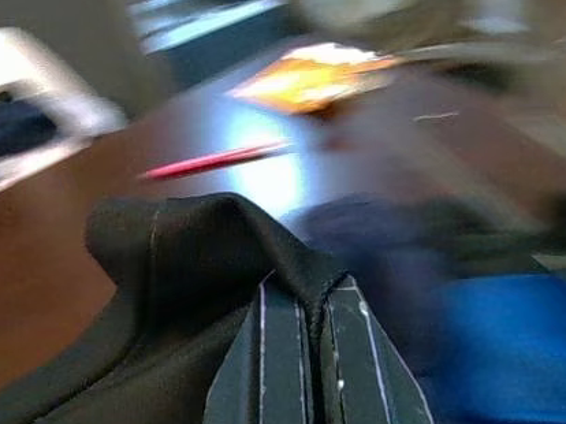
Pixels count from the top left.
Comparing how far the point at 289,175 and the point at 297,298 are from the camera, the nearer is the point at 297,298.
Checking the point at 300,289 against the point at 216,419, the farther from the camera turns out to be the point at 300,289.
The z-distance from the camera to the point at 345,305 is 86 mm.
